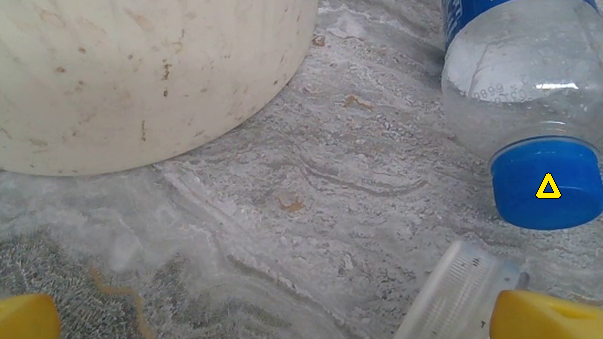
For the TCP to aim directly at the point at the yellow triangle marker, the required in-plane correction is 8.6 cm right and 0.6 cm up.
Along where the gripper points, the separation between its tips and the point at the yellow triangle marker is 4.8 cm.
